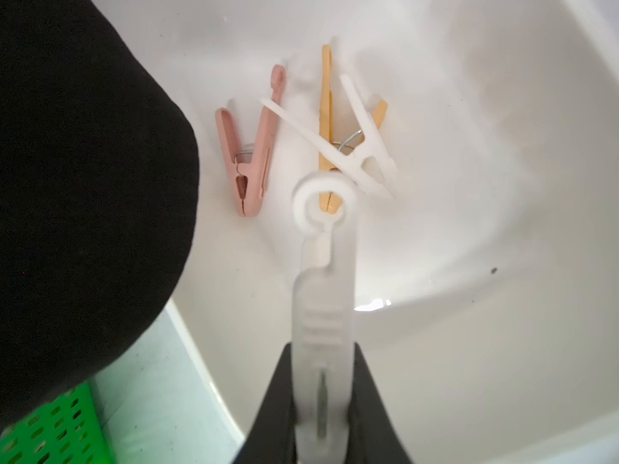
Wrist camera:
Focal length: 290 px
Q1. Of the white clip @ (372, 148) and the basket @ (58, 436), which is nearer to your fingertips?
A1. white clip

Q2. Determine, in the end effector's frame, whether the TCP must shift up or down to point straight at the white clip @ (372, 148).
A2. up

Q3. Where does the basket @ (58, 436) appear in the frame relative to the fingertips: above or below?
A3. below

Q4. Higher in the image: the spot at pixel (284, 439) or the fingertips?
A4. the fingertips

